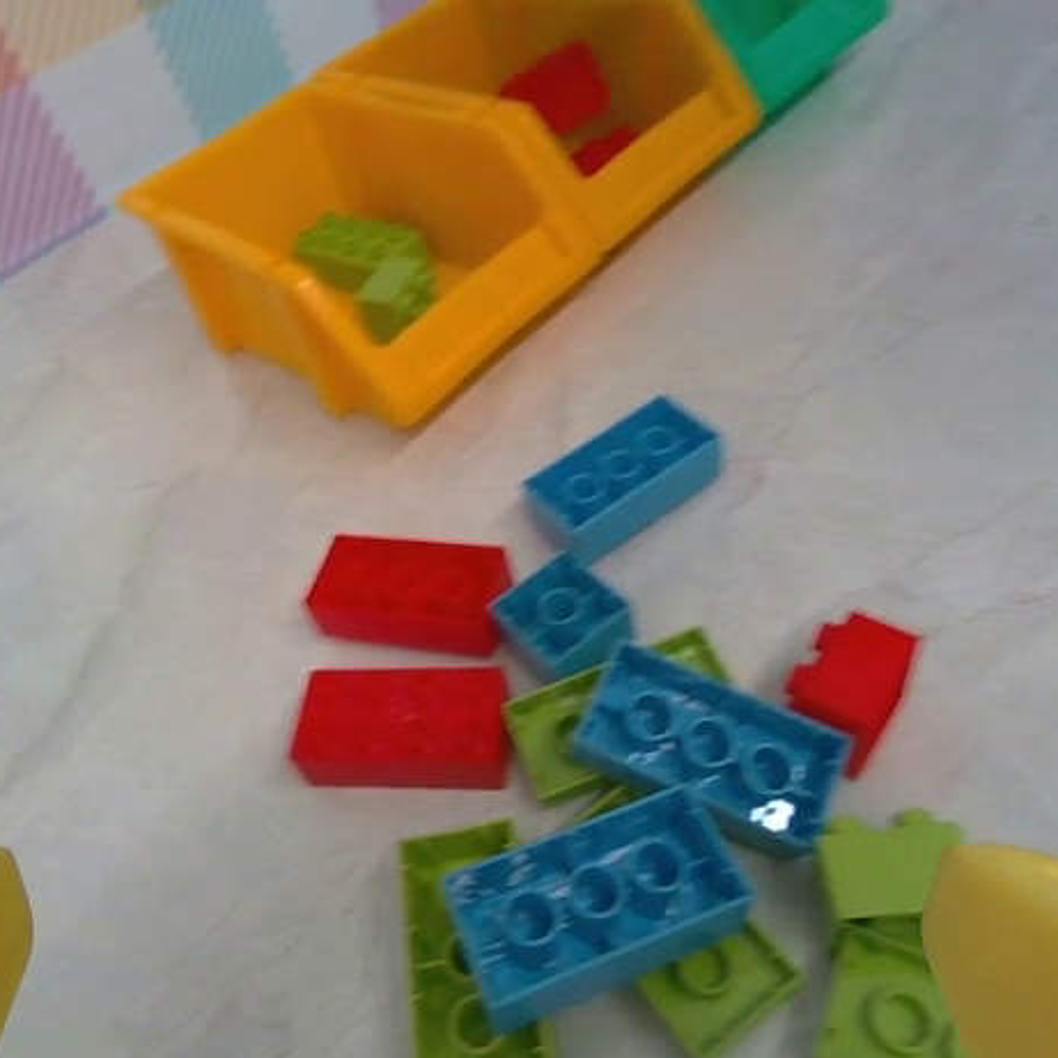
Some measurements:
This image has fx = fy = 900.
Of the long blue brick at (x=662, y=724) or the red lego at (x=377, y=728), which one would someone be wrong to call the one on the right in this photo?
=> the red lego
Which direction, left or right from the camera's perspective, does the long blue brick at (x=662, y=724) travel if someone pushes it directly away from the red lego at (x=377, y=728)?
=> right
If you scatter-plot the objects' pixel coordinates on matplotlib's default y-up axes without inverting them, which of the long blue brick at (x=662, y=724) or the small lime green brick at (x=724, y=988) is plotted lower?
=> the long blue brick
